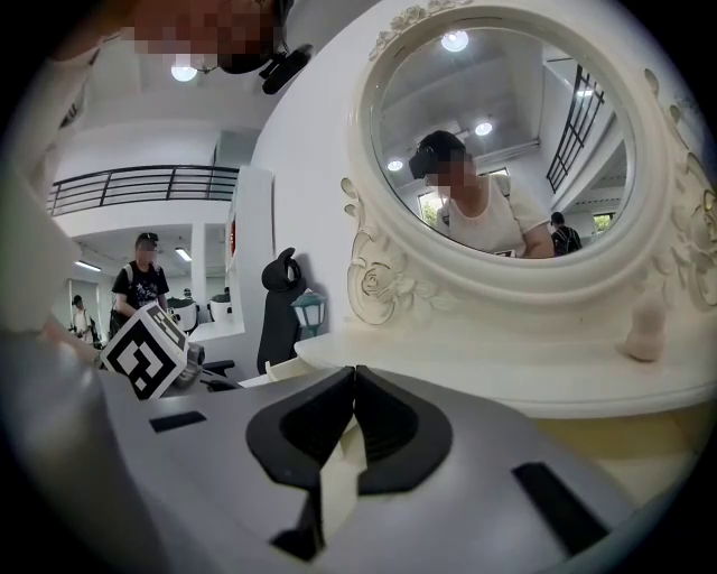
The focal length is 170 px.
Nearer to camera: the spot at (251, 335), or the spot at (280, 361)?
Answer:
the spot at (280, 361)
How far away does the spot at (243, 369) sit from the point where this was shot (mm)?
Answer:
around 847 mm
For the log: distance between the spot at (455, 176) and the spot at (497, 281) (mm)?
Answer:
around 168 mm
The spot at (497, 281) further away than the spot at (480, 314)?
Answer:
no
Along the viewing direction, how far away is the spot at (455, 176) (mm)?
Answer:
around 212 mm
Depth to the spot at (379, 325), please. Report lengths in mm.
Answer:
around 304 mm
Tell me how far it is between the spot at (243, 369) and the spot at (379, 325). Report lengths in mm.
Answer:
around 1019 mm
